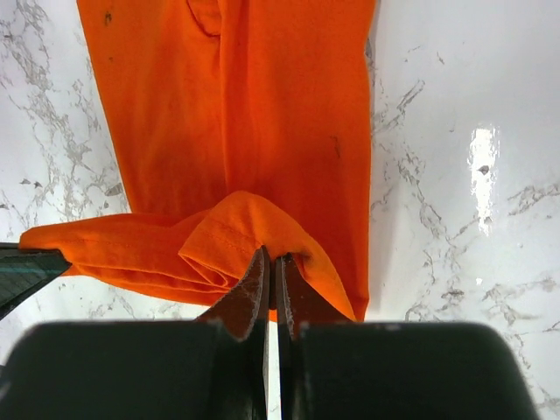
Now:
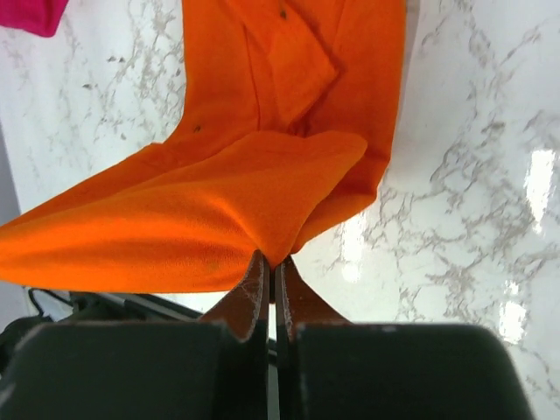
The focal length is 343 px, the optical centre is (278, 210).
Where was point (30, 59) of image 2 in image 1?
out of view
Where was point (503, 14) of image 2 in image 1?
[451, 193]
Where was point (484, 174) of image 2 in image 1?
hidden
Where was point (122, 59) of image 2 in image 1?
[38, 184]
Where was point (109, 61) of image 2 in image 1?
[23, 184]
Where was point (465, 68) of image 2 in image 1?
[419, 238]
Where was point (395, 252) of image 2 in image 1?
hidden
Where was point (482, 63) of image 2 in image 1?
[435, 235]
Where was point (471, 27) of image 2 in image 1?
[420, 200]
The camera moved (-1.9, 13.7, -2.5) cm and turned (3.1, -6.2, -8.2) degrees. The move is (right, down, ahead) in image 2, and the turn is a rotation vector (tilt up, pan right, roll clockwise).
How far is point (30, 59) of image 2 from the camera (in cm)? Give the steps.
Match in image 1: out of view, so can't triangulate
Depth ≈ 50.0 cm
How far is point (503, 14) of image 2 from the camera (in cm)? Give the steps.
Match in image 1: (451, 193)
Lens distortion: small
Without the rotation = (451, 193) rotated by (-3.1, 6.2, 8.2) degrees = (500, 240)
Disparity in y = 240 − 14 = 226 px
Pixels from centre = 240 − 210 = 30 px
Depth = (focal length × move down − pixels from centre × move ahead) / disparity = (343 × 13.7 − 30 × (-2.5)) / 226 = (4699.1 − (-75)) / 226 = 4774.1 / 226 = 21.1 cm
